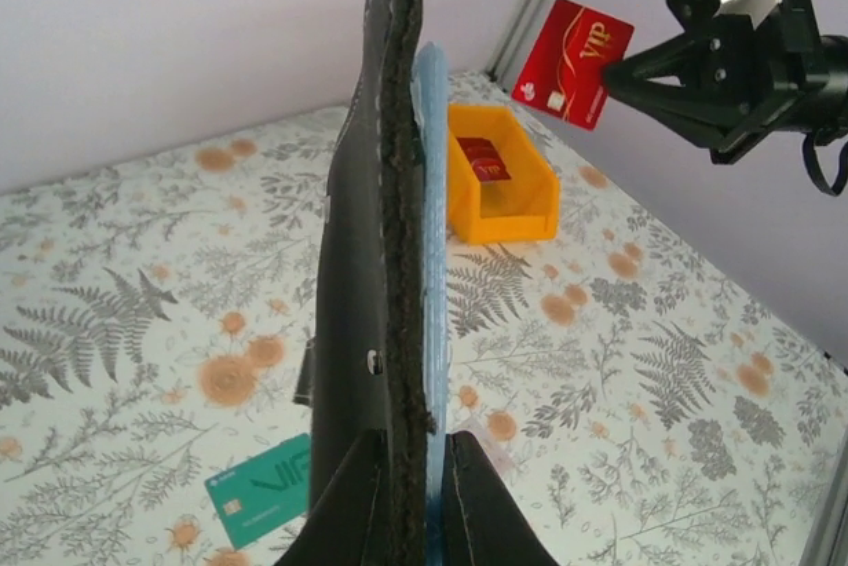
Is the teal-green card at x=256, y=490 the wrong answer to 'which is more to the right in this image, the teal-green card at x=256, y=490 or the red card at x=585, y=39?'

yes

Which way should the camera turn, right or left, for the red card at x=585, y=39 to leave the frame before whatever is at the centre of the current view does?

left

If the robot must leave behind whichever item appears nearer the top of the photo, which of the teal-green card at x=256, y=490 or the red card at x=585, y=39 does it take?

the teal-green card

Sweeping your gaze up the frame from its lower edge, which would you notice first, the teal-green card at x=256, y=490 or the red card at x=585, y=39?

the teal-green card

